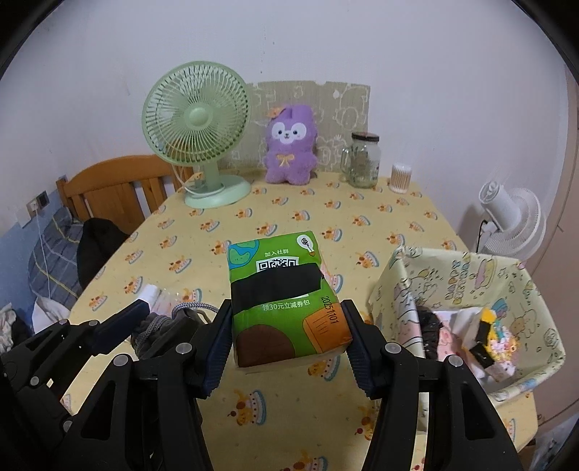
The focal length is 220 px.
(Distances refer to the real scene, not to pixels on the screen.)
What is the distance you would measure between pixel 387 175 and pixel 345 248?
16.38 inches

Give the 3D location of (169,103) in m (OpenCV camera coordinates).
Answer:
(-0.211, -0.260, 0.295)

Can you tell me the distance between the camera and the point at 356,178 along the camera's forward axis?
0.536 m

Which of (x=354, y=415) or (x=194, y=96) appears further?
(x=194, y=96)

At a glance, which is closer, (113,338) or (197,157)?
(113,338)

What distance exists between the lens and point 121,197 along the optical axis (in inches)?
28.72

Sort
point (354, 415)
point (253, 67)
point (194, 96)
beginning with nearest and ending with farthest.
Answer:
point (354, 415)
point (194, 96)
point (253, 67)

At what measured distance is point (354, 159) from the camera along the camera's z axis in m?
0.512

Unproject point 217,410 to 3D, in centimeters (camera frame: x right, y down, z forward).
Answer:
(-6.6, 15.3, 16.3)

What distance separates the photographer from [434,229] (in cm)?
39.0

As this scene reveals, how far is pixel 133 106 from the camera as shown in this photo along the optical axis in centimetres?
52.2

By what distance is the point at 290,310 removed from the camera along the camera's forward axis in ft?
0.324

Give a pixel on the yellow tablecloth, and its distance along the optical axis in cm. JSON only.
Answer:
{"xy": [289, 217], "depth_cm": 42.9}

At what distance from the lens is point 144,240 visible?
1.277 feet

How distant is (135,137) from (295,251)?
2.748 feet

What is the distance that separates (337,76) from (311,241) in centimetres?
58.6

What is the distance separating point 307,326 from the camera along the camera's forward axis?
94mm

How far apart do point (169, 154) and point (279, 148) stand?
0.893 ft
